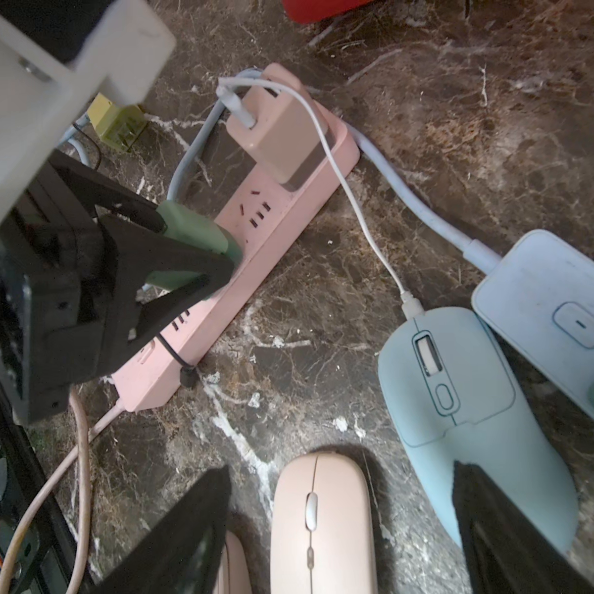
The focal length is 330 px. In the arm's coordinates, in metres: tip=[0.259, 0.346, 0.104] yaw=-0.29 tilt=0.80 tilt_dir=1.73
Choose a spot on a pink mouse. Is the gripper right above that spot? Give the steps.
Pink mouse: at (323, 520)
Spot straight below the gripper: (399, 446)
Error right in the picture ≈ -0.042 m
Error up in the picture ≈ -0.037 m
Picture right, in the arm's axes = (cos(yaw), sin(yaw)) = (cos(-0.29), sin(-0.29)) = (0.958, -0.286)
Picture up, in the arm's axes = (-sin(yaw), cos(yaw)) = (0.286, 0.958)
Move = error right × picture right + error up × picture up = -0.042 × (0.958, -0.286) + (-0.037) × (0.286, 0.958) = (-0.051, -0.023) m
Target = tip + move = (0.259, 0.346) + (-0.051, -0.023) = (0.208, 0.323) m
Length of the move = √((-0.051)² + (-0.023)²) = 0.056 m
Lined up (within 0.02 m)? 0.056 ≥ 0.02, so no
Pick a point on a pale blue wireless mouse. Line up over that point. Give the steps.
Pale blue wireless mouse: at (461, 402)
Spot straight below the gripper: (399, 446)
Error right in the picture ≈ 0.028 m
Error up in the picture ≈ 0.020 m
Picture right, in the arm's axes = (cos(yaw), sin(yaw)) = (cos(-0.29), sin(-0.29)) = (0.958, -0.286)
Picture up, in the arm's axes = (-sin(yaw), cos(yaw)) = (0.286, 0.958)
Move = error right × picture right + error up × picture up = 0.028 × (0.958, -0.286) + 0.020 × (0.286, 0.958) = (0.033, 0.011) m
Target = tip + move = (0.259, 0.346) + (0.033, 0.011) = (0.292, 0.357) m
Length of the move = √(0.033² + 0.011²) = 0.035 m
Lined up already (within 0.02 m)? 0.035 ≥ 0.02, so no
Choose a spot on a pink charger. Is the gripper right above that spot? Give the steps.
Pink charger: at (279, 134)
Spot straight below the gripper: (399, 446)
Error right in the picture ≈ -0.046 m
Error up in the picture ≈ 0.136 m
Picture right, in the arm's axes = (cos(yaw), sin(yaw)) = (cos(-0.29), sin(-0.29)) = (0.958, -0.286)
Picture up, in the arm's axes = (-sin(yaw), cos(yaw)) = (0.286, 0.958)
Move = error right × picture right + error up × picture up = -0.046 × (0.958, -0.286) + 0.136 × (0.286, 0.958) = (-0.005, 0.143) m
Target = tip + move = (0.259, 0.346) + (-0.005, 0.143) = (0.254, 0.489) m
Length of the move = √((-0.005)² + 0.143²) = 0.143 m
Lined up (within 0.02 m)? 0.143 ≥ 0.02, so no
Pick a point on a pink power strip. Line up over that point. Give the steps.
Pink power strip: at (275, 241)
Spot straight below the gripper: (399, 446)
Error right in the picture ≈ -0.078 m
Error up in the picture ≈ 0.106 m
Picture right, in the arm's axes = (cos(yaw), sin(yaw)) = (cos(-0.29), sin(-0.29)) = (0.958, -0.286)
Picture up, in the arm's axes = (-sin(yaw), cos(yaw)) = (0.286, 0.958)
Move = error right × picture right + error up × picture up = -0.078 × (0.958, -0.286) + 0.106 × (0.286, 0.958) = (-0.044, 0.124) m
Target = tip + move = (0.259, 0.346) + (-0.044, 0.124) = (0.215, 0.470) m
Length of the move = √((-0.044)² + 0.124²) = 0.132 m
Lined up already (within 0.02 m)? 0.132 ≥ 0.02, so no
